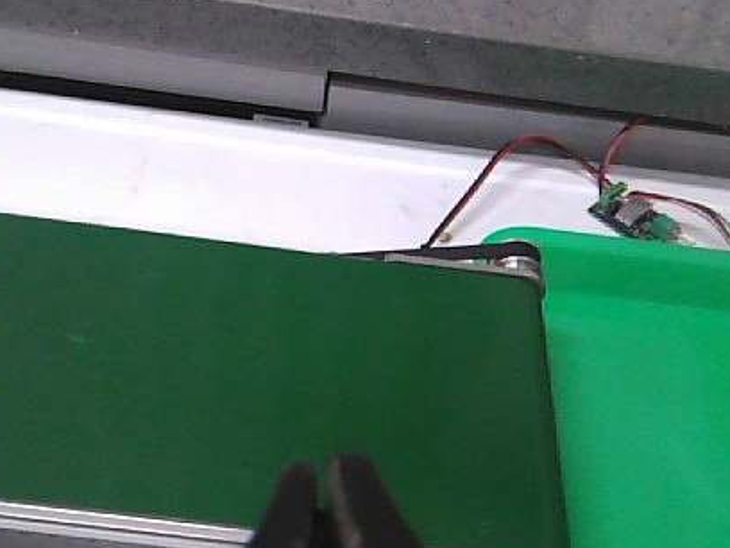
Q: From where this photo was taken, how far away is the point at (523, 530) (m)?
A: 0.340 m
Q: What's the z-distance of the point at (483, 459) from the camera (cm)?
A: 36.0 cm
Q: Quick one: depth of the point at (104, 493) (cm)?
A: 32.6 cm
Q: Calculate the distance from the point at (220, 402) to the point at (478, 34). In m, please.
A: 0.288 m
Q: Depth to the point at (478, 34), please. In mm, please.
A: 531 mm
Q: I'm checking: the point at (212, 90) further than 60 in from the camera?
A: no
